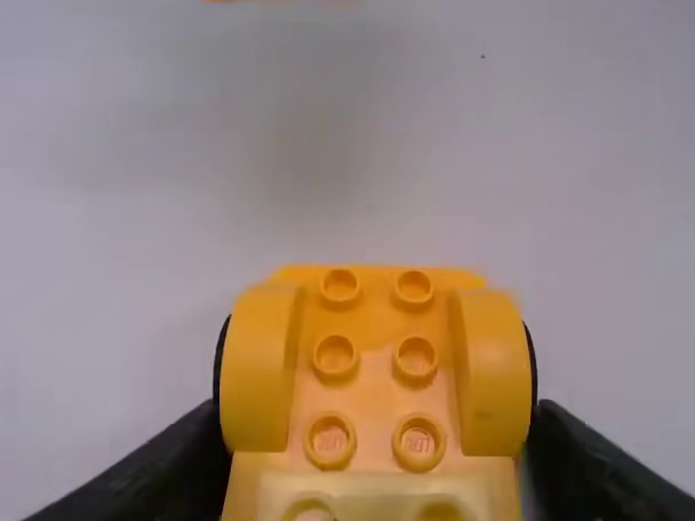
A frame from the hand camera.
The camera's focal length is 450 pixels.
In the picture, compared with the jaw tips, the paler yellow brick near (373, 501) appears lower.
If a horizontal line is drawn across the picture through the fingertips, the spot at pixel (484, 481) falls below it.
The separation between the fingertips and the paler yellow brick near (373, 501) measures 24 millimetres.
